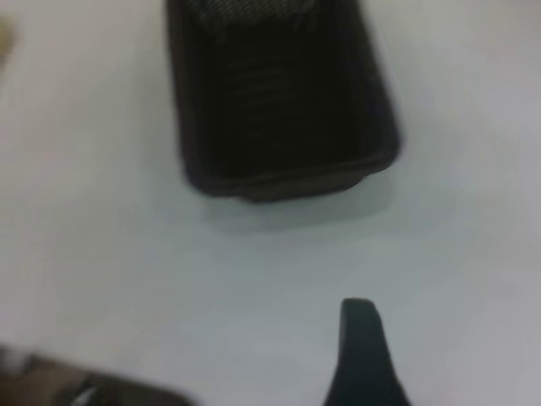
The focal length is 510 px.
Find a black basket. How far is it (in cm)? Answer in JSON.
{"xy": [279, 101], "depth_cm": 58.8}
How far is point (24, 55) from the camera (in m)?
0.653
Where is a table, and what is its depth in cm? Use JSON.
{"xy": [254, 279], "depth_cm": 50.5}
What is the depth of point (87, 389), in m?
0.474
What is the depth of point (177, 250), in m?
0.525
